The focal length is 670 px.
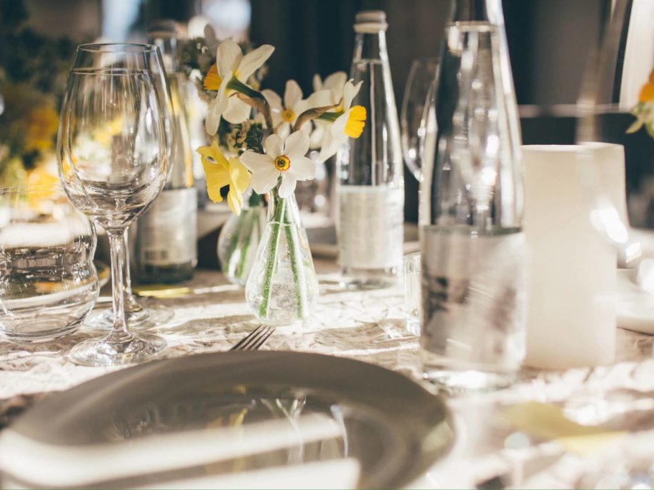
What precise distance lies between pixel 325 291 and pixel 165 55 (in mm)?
463

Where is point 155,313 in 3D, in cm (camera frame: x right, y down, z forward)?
(-21, 8, 82)

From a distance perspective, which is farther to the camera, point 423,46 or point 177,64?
point 423,46

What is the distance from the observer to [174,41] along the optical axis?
106 centimetres

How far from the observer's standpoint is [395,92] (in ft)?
9.27

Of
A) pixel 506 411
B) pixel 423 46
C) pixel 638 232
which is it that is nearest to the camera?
pixel 638 232

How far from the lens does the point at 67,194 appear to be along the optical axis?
2.23ft

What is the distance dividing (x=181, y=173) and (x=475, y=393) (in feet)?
2.01

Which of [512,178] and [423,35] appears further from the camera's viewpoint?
[423,35]

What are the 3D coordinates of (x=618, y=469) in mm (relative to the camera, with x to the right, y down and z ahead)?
(187, 144, 426)

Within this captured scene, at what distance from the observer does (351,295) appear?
89 centimetres

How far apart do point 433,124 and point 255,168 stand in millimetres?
197

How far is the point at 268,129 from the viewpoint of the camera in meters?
0.73

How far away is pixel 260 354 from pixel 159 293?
0.39m

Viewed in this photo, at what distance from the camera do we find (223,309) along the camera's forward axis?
2.73 ft

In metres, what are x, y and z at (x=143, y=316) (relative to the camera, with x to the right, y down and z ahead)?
(-0.22, 0.09, 0.80)

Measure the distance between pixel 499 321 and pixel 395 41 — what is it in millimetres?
2373

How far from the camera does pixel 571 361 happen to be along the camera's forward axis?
1.97ft

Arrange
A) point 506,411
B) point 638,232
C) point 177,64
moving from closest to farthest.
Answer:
point 638,232 → point 506,411 → point 177,64

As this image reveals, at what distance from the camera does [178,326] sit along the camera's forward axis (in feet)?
2.51

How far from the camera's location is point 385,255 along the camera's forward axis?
36.2 inches

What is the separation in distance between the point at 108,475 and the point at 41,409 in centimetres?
10

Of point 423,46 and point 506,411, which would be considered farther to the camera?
point 423,46
